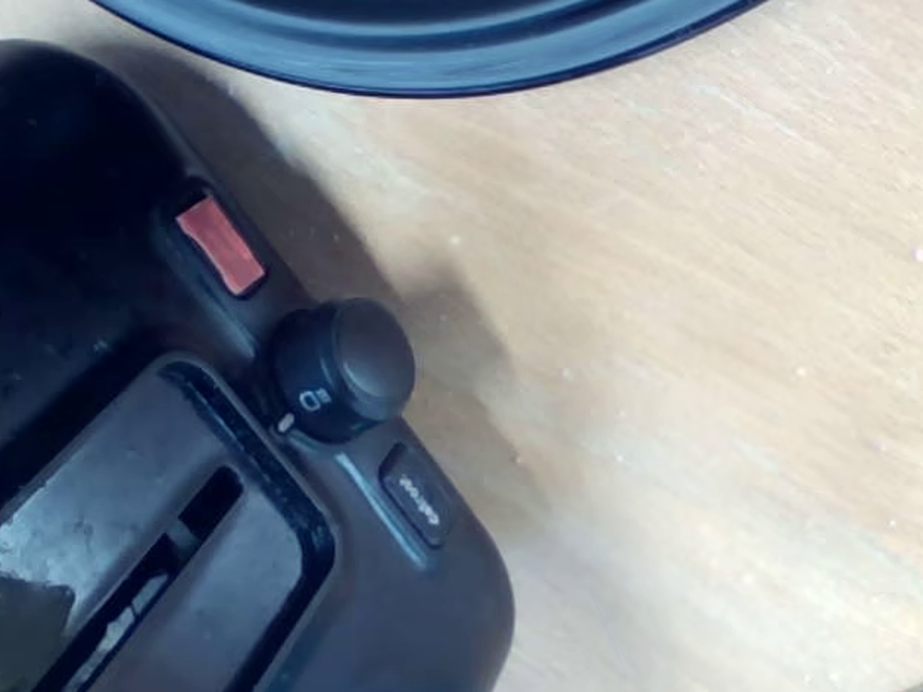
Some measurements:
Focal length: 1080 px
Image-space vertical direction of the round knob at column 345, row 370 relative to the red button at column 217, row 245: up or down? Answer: Down.
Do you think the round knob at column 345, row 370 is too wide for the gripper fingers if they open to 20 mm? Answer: Yes.
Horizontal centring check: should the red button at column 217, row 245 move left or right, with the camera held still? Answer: Right.
